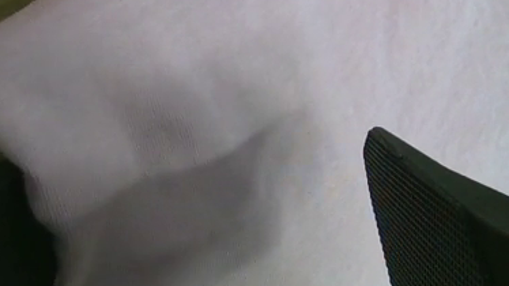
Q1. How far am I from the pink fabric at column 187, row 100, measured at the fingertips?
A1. 14 mm

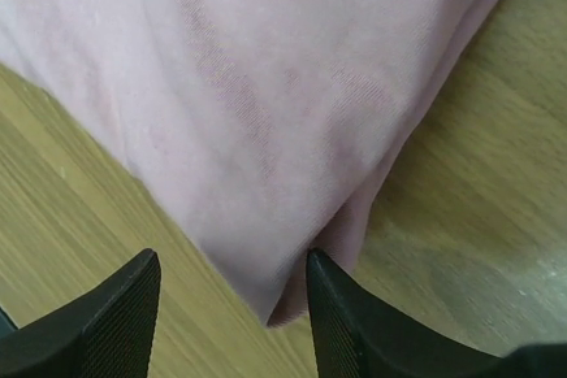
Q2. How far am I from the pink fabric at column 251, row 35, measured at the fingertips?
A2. 65 mm

